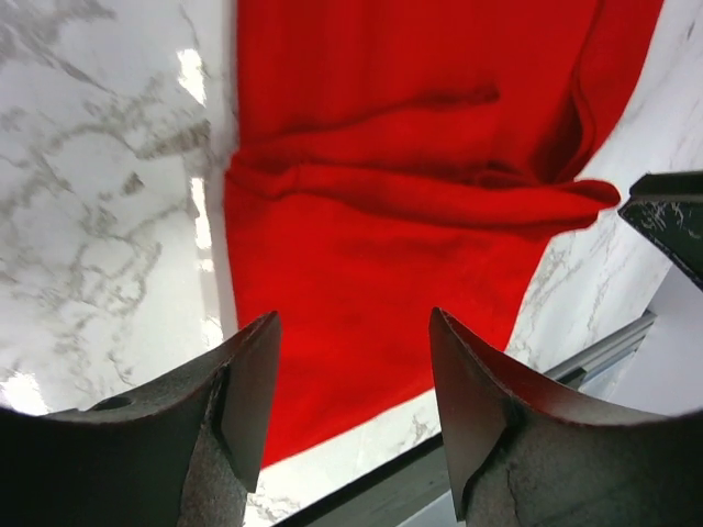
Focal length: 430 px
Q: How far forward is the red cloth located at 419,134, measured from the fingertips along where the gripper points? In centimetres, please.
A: approx. 8.1 cm
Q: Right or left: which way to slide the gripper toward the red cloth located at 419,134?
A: right
